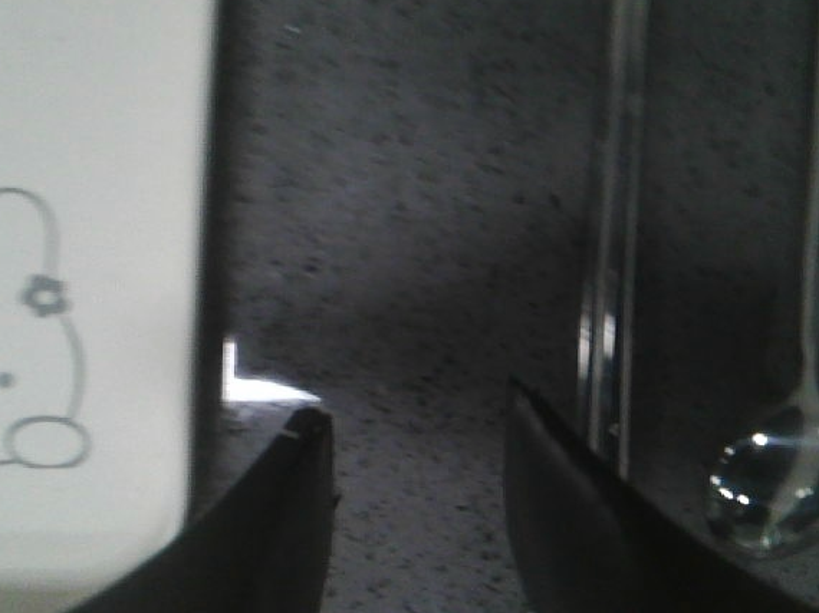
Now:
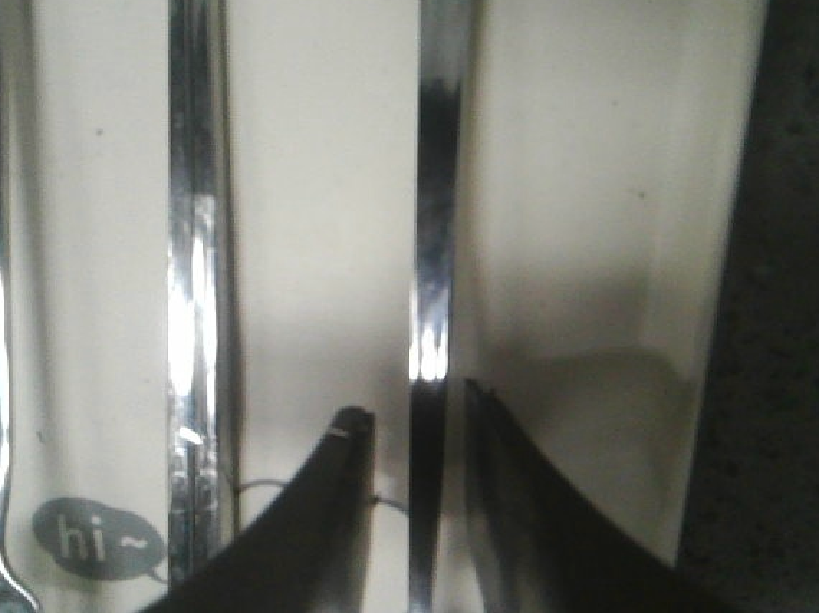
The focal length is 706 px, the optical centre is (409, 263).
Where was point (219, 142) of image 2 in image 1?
out of view
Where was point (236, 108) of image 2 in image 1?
out of view
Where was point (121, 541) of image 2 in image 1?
out of view
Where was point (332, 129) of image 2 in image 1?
out of view
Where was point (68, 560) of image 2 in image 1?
out of view
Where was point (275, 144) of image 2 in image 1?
out of view
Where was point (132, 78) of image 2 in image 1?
out of view
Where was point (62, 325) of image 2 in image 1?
out of view
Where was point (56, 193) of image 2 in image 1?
out of view
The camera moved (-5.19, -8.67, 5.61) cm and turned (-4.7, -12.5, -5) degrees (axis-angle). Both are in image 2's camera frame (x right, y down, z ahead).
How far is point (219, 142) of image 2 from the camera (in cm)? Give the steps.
Match in image 1: out of view, so can't triangulate
Depth ~ 13.5 cm
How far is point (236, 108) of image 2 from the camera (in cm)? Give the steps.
Match in image 1: out of view, so can't triangulate
Depth ~ 13.4 cm
